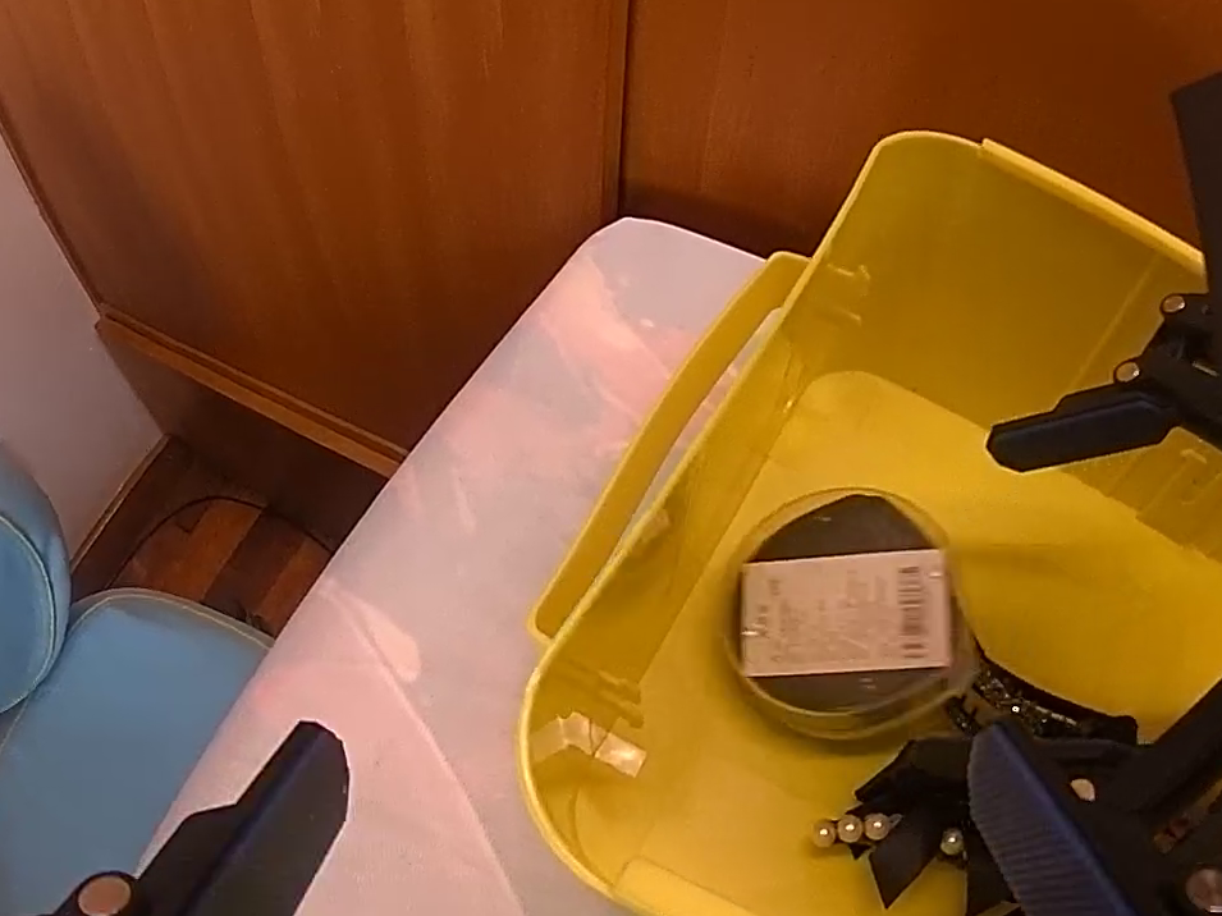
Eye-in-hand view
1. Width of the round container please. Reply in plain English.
Close to 2.7 inches.
